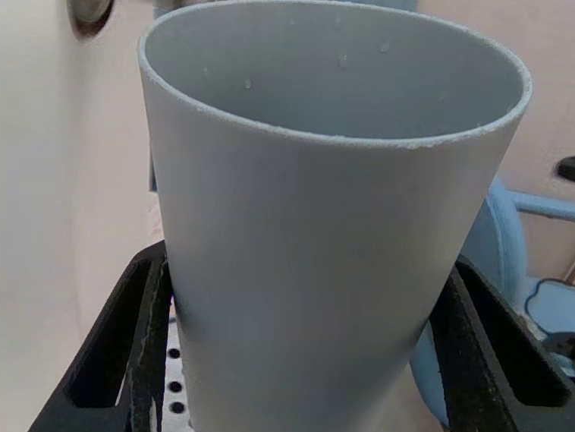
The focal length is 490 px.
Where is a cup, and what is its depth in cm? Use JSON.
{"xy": [310, 250], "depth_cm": 8.7}
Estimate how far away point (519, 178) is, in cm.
120.6
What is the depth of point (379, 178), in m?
0.077
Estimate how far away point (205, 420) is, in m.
0.142
